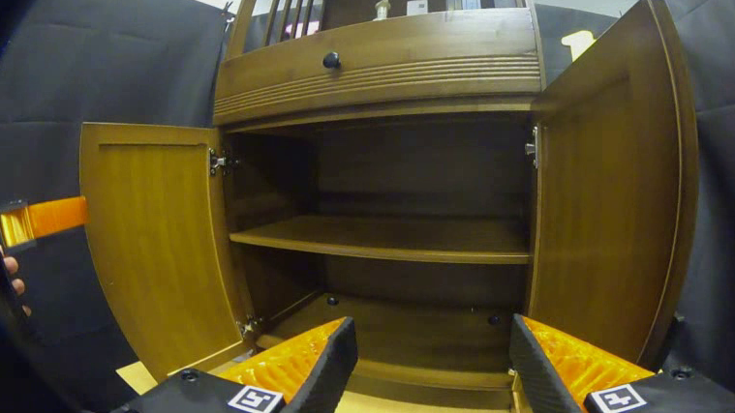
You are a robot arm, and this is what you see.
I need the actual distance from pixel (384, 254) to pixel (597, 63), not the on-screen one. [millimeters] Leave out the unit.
379

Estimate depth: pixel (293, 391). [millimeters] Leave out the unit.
85

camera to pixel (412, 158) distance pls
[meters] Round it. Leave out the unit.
0.75

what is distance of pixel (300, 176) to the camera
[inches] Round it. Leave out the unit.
32

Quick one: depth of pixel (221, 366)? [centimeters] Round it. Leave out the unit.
51

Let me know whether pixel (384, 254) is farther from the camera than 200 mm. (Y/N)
Y.

